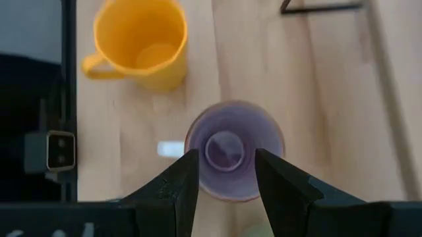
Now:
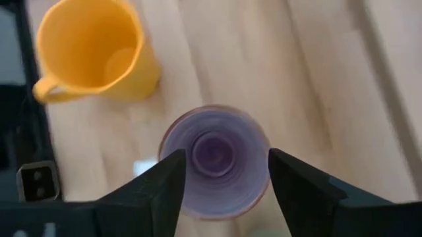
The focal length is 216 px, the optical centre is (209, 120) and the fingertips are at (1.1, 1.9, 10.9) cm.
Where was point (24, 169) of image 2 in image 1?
[51, 135]
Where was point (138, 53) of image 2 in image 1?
[180, 48]
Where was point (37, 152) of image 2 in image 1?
[61, 123]
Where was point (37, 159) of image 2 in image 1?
[61, 128]
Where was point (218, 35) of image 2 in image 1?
[244, 45]
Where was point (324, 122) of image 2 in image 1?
[327, 135]
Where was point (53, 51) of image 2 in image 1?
[106, 33]
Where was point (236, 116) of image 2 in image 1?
[257, 113]
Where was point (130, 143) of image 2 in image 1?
[149, 128]
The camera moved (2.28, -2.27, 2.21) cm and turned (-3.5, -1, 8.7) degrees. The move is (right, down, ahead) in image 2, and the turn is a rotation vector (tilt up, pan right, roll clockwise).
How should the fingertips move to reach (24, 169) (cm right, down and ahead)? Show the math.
In image 1: (51, 135)
Lens distortion: small
With the camera's turn undone = (51, 135) rotated by (3.5, 1, -8.7) degrees = (61, 145)
Parallax in x = 61 - 24 = 37 px
Pixels from centre = 61 - 209 = -148 px
Depth = (focal length * move right - pixels from centre * move ahead) / parallax = (216 * 2.28 - (-148) * 2.21) / 37 = (492.48 - (-327.08)) / 37 = 819.56 / 37 = 22.2 cm
Right of the camera ~ -19.3 cm
Down from the camera ~ 5.1 cm
Offset = (right, down, depth) - fingertips = (-19.3, 5.1, 22.2) - (1.1, 1.9, 10.9) = (-20.4, 3.2, 11.3) cm
Between the fingers? no
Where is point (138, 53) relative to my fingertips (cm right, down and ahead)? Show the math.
In image 1: (180, 48)
Lens distortion: small
With the camera's turn undone = (180, 48) rotated by (3.5, 1, -8.7) degrees = (171, 38)
Parallax in x = 171 - 138 = 33 px
Pixels from centre = 171 - 209 = -38 px
Depth = (focal length * move right - pixels from centre * move ahead) / parallax = (216 * 2.28 - (-38) * 2.21) / 33 = (492.48 - (-83.98)) / 33 = 576.46 / 33 = 17.5 cm
Right of the camera = (x - centre x) * depth / focal length = (138 - 209) * 17.5 / 216 = -5.8 cm
Down from the camera = (y - centre y) * depth / focal length = (53 - 120) * 17.5 / 216 = -5.4 cm
Offset = (right, down, depth) - fingertips = (-5.8, -5.4, 17.5) - (1.1, 1.9, 10.9) = (-6.9, -7.3, 6.6) cm
Between the fingers? no
